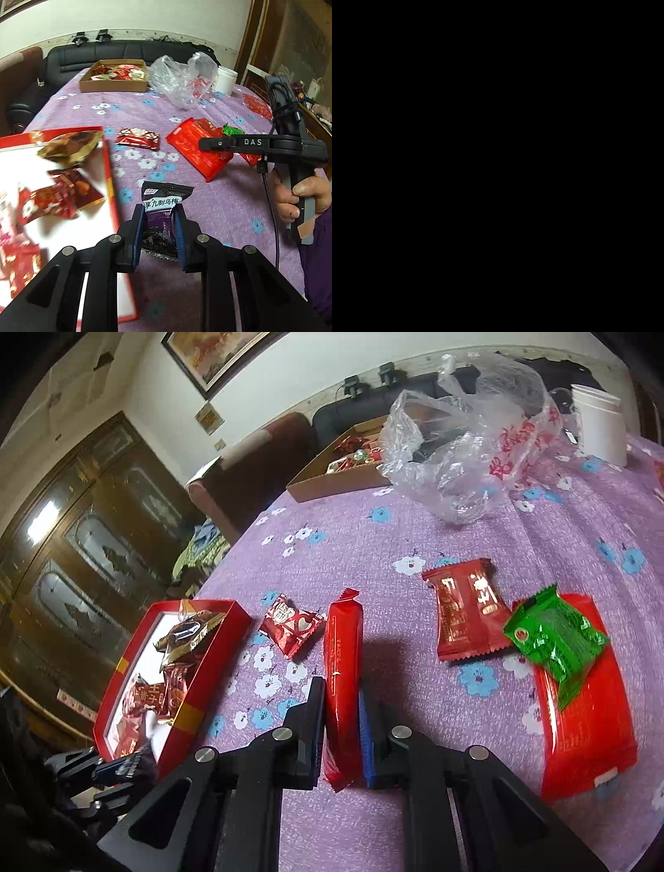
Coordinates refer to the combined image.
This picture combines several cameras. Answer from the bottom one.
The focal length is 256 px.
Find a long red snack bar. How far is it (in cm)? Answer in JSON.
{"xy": [343, 685], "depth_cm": 10.7}
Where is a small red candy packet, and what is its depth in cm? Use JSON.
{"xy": [292, 629], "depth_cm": 19.9}
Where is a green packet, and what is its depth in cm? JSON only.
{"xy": [556, 641], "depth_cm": 8.5}
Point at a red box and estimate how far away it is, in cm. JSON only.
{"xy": [207, 694], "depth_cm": 20.8}
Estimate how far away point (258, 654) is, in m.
0.22
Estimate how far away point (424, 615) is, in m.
0.17
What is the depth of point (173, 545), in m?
2.59
